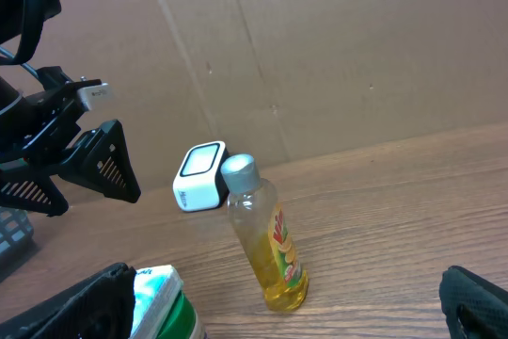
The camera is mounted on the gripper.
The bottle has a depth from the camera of 10.7 in.
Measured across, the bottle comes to 1.8 in.
